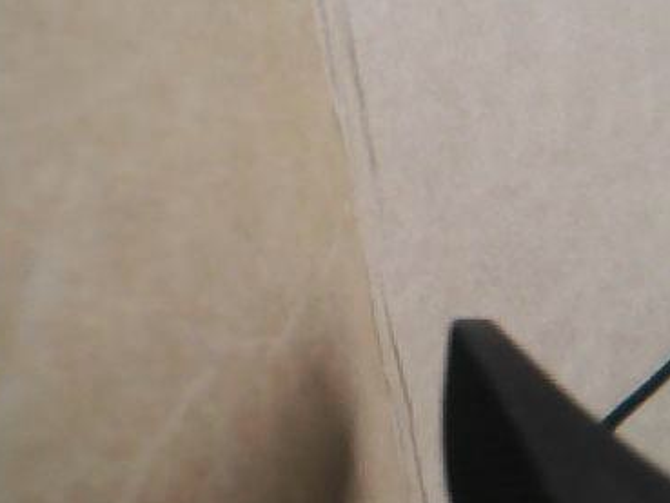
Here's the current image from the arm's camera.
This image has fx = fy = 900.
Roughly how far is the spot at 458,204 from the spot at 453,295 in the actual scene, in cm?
Approximately 1.9 cm.

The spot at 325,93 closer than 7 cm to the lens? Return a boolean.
False

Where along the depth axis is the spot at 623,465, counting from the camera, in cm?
Approximately 8.5 cm.

